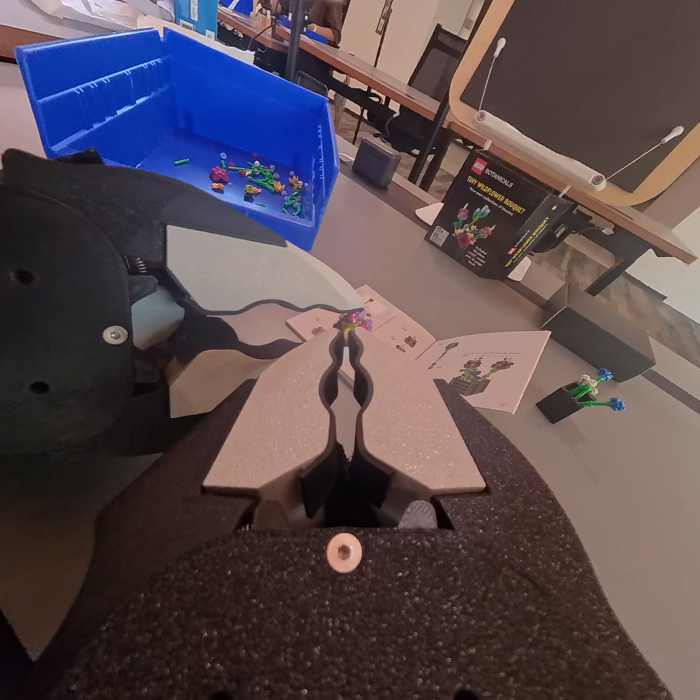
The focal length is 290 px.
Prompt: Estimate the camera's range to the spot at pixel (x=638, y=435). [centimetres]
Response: around 32.8 cm

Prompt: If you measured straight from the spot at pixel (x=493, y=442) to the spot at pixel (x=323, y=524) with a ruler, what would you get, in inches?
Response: around 5.0 in

